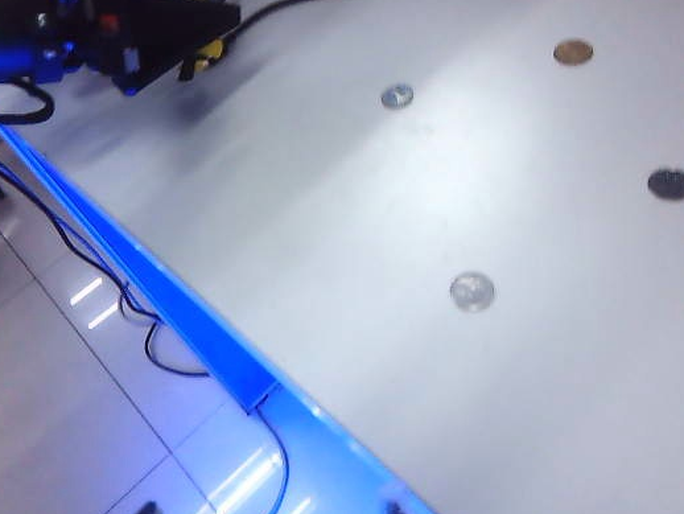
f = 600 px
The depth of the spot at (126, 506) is 109.0cm.
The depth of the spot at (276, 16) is 42.6cm.
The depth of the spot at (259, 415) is 114.3cm.
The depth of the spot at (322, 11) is 41.8cm.
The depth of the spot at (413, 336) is 25.9cm.
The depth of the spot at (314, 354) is 26.4cm.
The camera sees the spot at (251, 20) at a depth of 42.6cm.
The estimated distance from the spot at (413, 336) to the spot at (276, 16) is 27.3cm.
